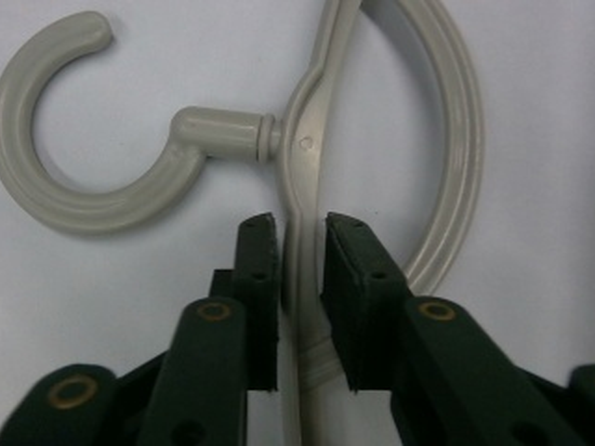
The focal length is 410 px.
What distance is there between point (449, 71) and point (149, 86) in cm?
8.0

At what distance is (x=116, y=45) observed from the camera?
0.115 meters

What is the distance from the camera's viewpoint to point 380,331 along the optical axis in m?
0.071

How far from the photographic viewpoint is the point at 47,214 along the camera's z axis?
0.099 m

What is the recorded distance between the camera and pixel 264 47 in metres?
0.118

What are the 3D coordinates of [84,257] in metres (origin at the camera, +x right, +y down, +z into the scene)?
(-0.059, 0.010, 0.108)

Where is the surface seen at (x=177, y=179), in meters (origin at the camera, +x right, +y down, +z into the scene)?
(-0.028, -0.010, 0.093)

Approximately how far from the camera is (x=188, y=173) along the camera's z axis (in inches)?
3.69

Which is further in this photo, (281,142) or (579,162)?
(579,162)

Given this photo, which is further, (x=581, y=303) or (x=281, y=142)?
(x=581, y=303)

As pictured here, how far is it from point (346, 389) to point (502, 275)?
0.185ft

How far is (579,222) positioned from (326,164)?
7.3 centimetres

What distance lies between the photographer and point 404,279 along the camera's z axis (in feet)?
0.232

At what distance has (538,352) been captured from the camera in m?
0.109

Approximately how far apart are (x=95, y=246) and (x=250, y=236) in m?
0.054

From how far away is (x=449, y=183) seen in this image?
9.3 centimetres

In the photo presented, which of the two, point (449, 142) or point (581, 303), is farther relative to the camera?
point (581, 303)
